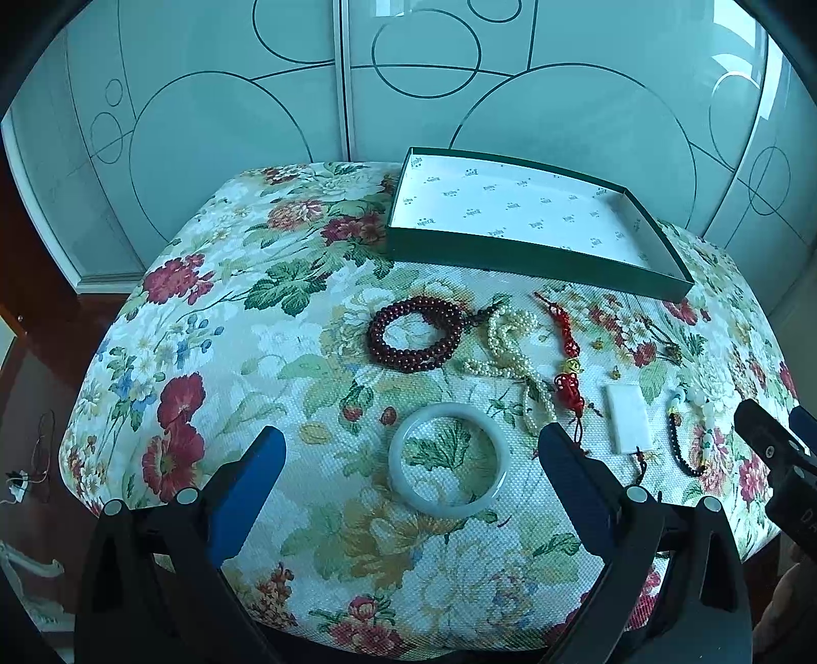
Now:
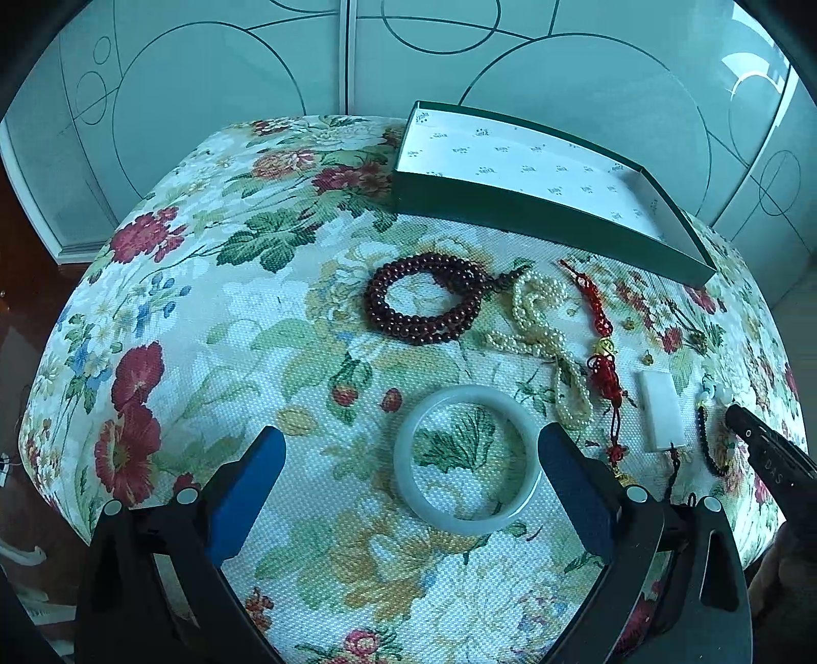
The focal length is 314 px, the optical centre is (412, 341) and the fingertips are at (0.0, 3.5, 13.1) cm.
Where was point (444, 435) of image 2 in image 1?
[429, 442]
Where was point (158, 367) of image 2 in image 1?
[200, 393]
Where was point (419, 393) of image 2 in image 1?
[410, 410]
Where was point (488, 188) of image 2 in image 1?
[470, 236]
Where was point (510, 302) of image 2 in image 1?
[486, 333]
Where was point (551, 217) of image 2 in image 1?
[528, 256]
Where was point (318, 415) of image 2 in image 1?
[332, 428]
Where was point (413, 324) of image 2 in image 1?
[405, 356]
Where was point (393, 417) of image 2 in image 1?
[389, 428]
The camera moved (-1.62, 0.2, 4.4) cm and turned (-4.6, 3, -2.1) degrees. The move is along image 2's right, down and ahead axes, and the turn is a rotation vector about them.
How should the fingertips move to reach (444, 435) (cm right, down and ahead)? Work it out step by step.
In image 1: (429, 442)
Lens distortion: small
With the camera's turn undone = (429, 442) rotated by (4.6, -3, 2.1) degrees = (409, 415)
Shift in x = 409 - 444 = -35 px
Pixels from centre = 409 - 412 = -3 px
Depth = (focal length * move right - pixels from centre * move ahead) / shift = (314 * (-1.62) - (-3) * 4.4) / (-35) = (-508.68 - (-13.2)) / (-35) = -495.48 / (-35) = 14.2 cm
Right of the camera ~ 1.5 cm
Down from the camera ~ 4.4 cm
From the fingertips = (right, down, depth) - fingertips = (1.5, 4.4, 14.2) - (0.0, 3.5, 13.1) = (1.5, 0.9, 1.1) cm
Is that point where the fingertips would close? maybe
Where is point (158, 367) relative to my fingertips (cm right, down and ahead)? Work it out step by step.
In image 1: (200, 393)
Lens distortion: too large to triangulate
Depth by eye ~ 14.2 cm
Right of the camera ~ -15.2 cm
Down from the camera ~ 1.5 cm
From the fingertips = (right, down, depth) - fingertips = (-15.2, 1.5, 14.2) - (0.0, 3.5, 13.1) = (-15.2, -2.0, 1.1) cm
Is that point where the fingertips would close? no
